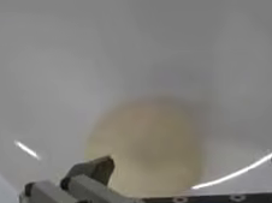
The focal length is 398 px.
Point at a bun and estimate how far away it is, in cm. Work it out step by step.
Position in the image: (146, 142)
Edges: (86, 148), (203, 148)
Span in the image = 203 − 86 = 117 px
True span ≈ 8.8 cm
Distance from the camera = focal length × true span / span in the image = 398 × 8.8 / 117 = 29.9 cm
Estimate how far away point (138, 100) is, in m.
0.301
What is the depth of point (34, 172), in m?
0.291
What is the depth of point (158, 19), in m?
0.303
